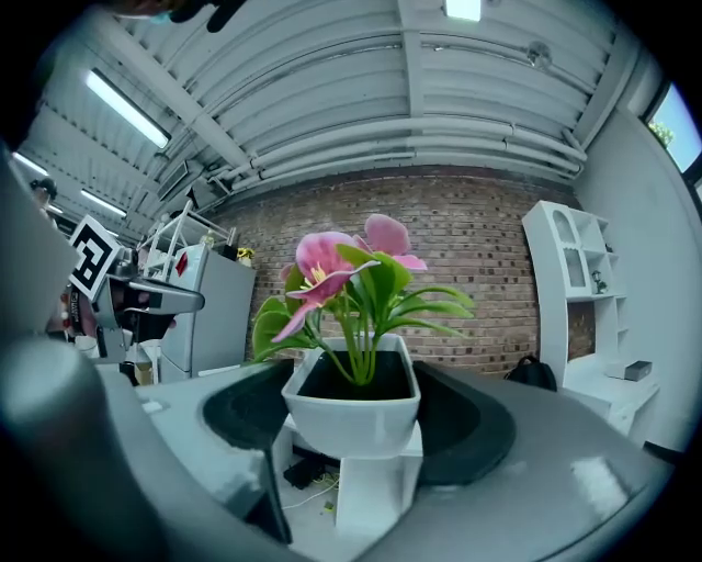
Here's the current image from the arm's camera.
Of the two, pixel column 259, row 161 and the small white pot @ column 353, row 415, which one is farther back?
pixel column 259, row 161
Do you think pixel column 480, row 324 or pixel column 248, row 339 is closer to the camera?
pixel column 480, row 324
Camera distance of pixel column 281, row 139?
1.41 metres
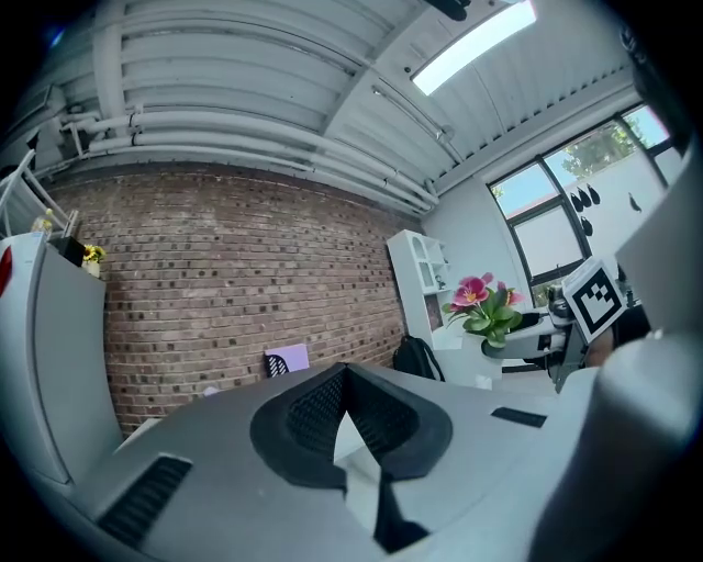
Of the two, pixel column 266, row 253 and the brick wall @ column 220, row 274, which one is farther back?
pixel column 266, row 253
Do you think the flowers @ column 483, row 302 or pixel column 468, row 199 is closer to the camera?
the flowers @ column 483, row 302
Camera distance of pixel column 475, row 283?
0.20 metres
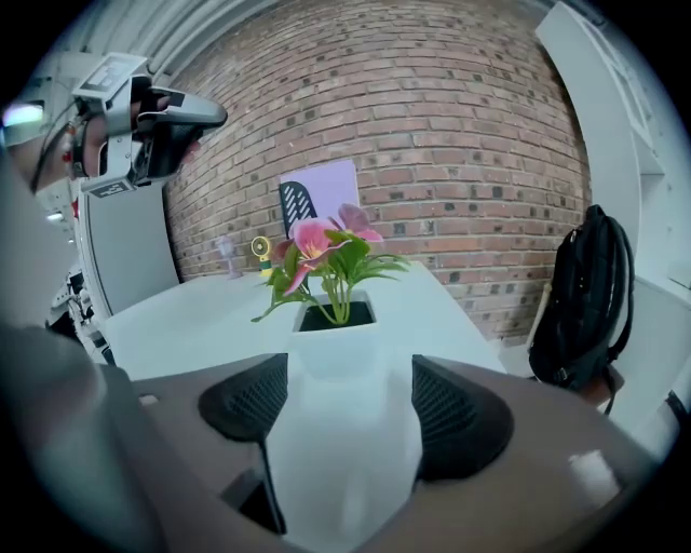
Of the two, pixel column 258, row 312 and pixel column 235, row 291, which one is farther back?
pixel column 235, row 291
Do you think pixel column 301, row 137 or pixel column 465, row 355 is closer to the camera?
pixel column 465, row 355
Camera distance of pixel column 395, row 213?
0.51 metres
